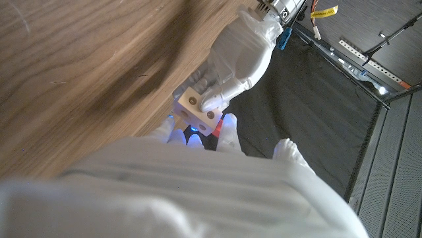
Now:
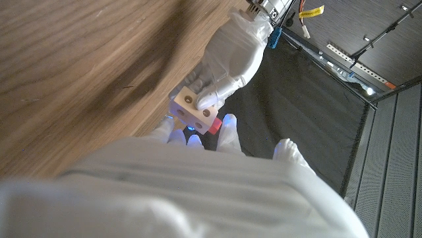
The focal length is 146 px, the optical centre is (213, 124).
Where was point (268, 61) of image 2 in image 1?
[278, 56]
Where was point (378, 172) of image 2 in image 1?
[387, 174]
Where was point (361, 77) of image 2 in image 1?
[373, 76]
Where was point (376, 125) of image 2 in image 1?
[387, 125]
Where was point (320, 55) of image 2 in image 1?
[332, 51]
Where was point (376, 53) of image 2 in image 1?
[391, 50]
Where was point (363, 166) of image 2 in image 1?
[371, 167]
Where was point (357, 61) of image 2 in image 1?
[370, 59]
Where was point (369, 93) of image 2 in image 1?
[381, 92]
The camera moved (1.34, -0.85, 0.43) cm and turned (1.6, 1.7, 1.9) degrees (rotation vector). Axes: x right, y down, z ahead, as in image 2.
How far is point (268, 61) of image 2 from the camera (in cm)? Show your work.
In image 1: (278, 56)
Lens distortion: small, but non-square pixels can throw off triangulation
Depth by eye ~ 93.2 cm
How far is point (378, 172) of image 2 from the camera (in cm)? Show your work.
In image 1: (387, 174)
Lens distortion: small
Without the rotation = (387, 174) rotated by (-1.6, -1.7, -1.9) degrees = (380, 171)
Disparity in x = 380 - 378 = 2 px, too small to triangulate
Depth by eye ~ 134.5 cm
